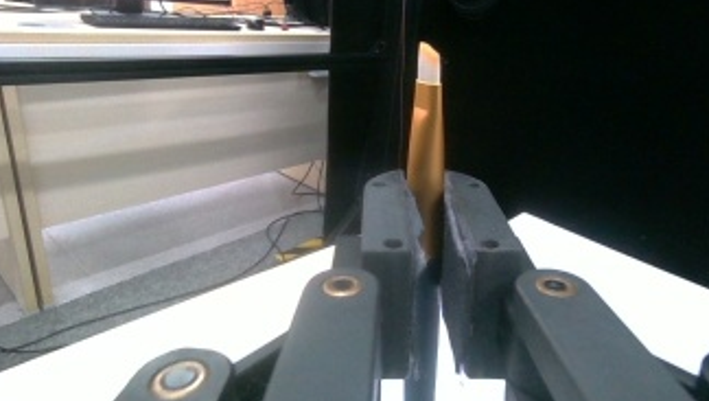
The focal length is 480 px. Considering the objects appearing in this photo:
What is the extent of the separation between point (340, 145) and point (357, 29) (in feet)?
1.117

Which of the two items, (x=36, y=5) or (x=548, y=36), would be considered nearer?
(x=548, y=36)

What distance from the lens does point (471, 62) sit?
1.397 metres

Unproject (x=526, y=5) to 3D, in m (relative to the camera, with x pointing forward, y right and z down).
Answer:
(1.235, 0.463, -0.525)

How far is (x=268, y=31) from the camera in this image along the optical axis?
1.596m

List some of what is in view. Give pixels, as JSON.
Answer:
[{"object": "upright orange-brown pen", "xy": [427, 139]}]

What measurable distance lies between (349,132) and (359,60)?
224 mm

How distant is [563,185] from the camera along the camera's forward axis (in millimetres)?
1262

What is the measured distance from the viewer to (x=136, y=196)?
56.26 inches

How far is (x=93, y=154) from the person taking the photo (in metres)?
1.293

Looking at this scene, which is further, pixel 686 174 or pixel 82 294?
pixel 82 294

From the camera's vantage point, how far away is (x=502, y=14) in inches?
50.89

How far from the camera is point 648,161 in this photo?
1.085 m

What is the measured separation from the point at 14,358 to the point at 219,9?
1.359 meters

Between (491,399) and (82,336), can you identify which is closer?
(491,399)

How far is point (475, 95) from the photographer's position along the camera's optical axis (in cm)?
140.6

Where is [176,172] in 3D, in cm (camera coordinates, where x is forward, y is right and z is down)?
(149.2, -55.0, -8.9)

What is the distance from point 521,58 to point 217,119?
94.0 centimetres
